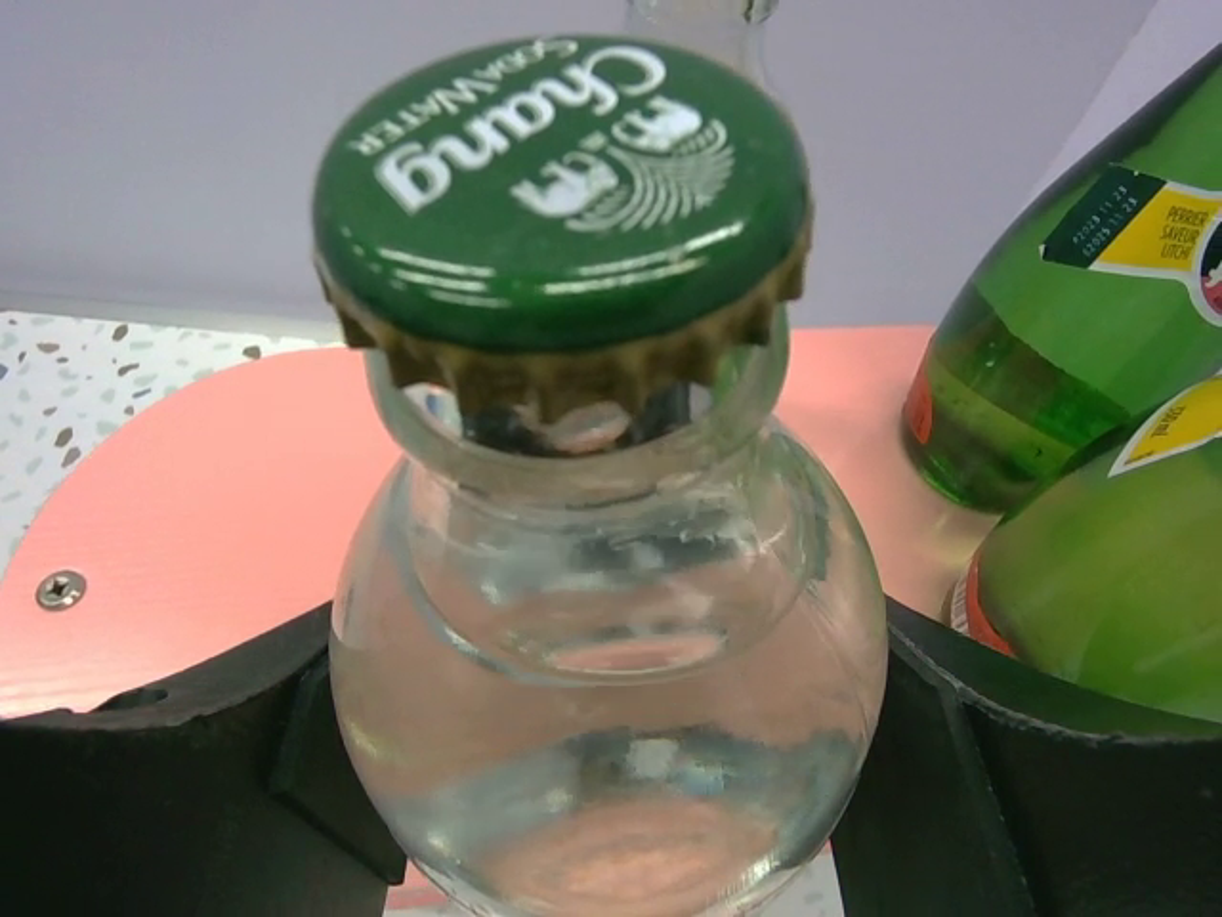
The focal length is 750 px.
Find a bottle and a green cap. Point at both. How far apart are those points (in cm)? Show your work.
Bottle: pixel (1089, 316), depth ≈ 18.2 cm
Green cap: pixel (558, 201), depth ≈ 5.5 cm
Offset in the image plane ≈ 12.0 cm
Depth offset = 18.2 - 5.5 = 12.7 cm
Distance = sqrt(offset in the image plane^2 + depth offset^2) = sqrt(12.0^2 + 12.7^2) = 17.5 cm
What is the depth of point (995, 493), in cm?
24.0
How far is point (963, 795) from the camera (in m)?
0.070
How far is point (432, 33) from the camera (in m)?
0.502
